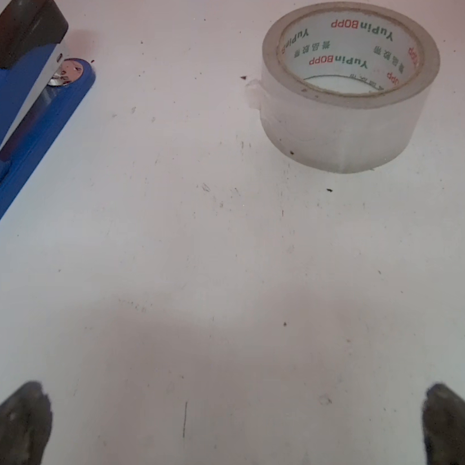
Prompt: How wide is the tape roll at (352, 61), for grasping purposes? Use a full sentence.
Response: Side to side, the width of the tape roll at (352, 61) is about 87 millimetres.

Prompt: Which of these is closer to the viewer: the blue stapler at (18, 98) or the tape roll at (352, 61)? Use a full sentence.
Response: In this photo, of the blue stapler at (18, 98) and the tape roll at (352, 61), the one closer to the camera is the blue stapler.

